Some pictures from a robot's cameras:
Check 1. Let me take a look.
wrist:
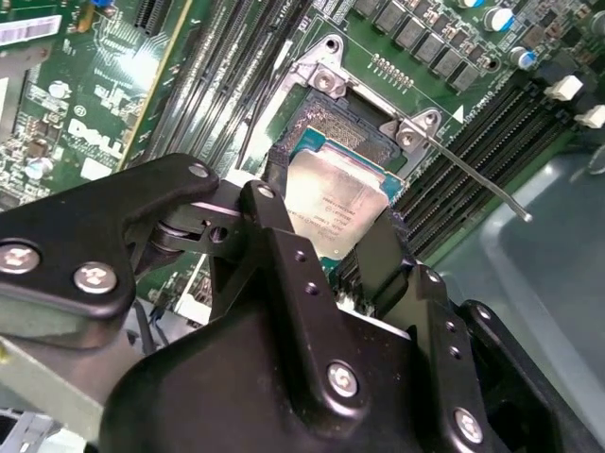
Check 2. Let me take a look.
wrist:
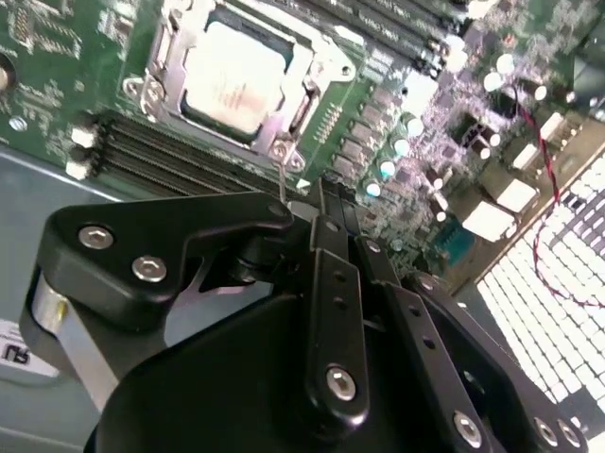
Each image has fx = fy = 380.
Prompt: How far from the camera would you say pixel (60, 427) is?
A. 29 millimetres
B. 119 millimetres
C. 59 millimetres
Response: B. 119 millimetres

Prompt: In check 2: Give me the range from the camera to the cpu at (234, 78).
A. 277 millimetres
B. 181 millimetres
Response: B. 181 millimetres

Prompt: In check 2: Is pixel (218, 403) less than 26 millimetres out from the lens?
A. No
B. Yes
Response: A. No

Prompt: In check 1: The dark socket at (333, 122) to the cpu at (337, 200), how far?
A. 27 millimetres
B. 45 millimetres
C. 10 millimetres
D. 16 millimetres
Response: B. 45 millimetres

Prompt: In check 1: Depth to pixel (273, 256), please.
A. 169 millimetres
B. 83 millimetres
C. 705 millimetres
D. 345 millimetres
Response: B. 83 millimetres

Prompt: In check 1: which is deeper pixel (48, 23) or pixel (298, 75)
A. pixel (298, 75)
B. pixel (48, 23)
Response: A. pixel (298, 75)

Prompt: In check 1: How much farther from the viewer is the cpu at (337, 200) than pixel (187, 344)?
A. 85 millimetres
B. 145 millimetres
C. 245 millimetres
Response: A. 85 millimetres

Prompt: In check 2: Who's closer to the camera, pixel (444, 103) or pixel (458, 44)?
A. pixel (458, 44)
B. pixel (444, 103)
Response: A. pixel (458, 44)

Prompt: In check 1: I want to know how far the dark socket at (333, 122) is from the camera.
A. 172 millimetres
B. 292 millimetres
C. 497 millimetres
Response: A. 172 millimetres

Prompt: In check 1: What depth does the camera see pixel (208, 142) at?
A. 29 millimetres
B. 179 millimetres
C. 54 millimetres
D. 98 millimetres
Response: B. 179 millimetres

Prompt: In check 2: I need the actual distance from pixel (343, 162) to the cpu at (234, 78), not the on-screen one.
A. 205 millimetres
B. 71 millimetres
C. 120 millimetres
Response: B. 71 millimetres

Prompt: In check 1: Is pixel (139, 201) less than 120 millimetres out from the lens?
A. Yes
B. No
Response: A. Yes

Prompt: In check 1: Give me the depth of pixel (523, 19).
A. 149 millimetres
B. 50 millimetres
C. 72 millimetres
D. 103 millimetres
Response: A. 149 millimetres

